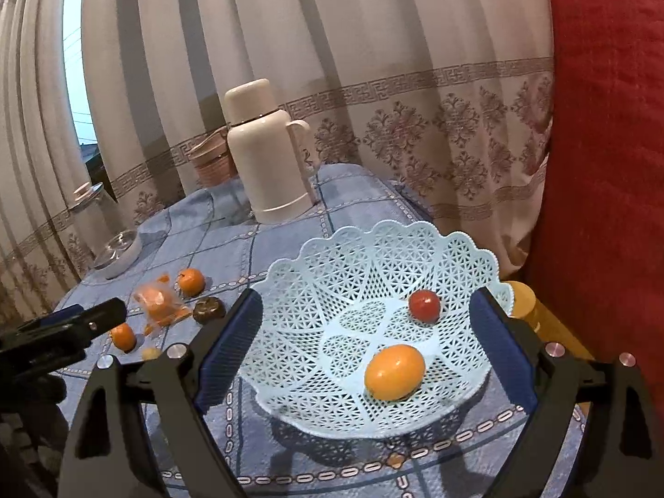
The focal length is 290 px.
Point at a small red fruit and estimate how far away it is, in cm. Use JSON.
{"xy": [424, 305], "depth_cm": 22.9}
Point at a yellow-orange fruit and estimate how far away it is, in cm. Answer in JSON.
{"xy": [395, 371], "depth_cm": 16.7}
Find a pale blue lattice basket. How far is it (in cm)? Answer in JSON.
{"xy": [380, 236], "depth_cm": 29.8}
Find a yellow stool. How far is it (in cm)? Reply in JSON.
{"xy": [522, 296], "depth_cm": 90.4}
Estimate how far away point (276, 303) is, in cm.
25.2
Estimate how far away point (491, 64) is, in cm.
67.8
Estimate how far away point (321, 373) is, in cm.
21.0
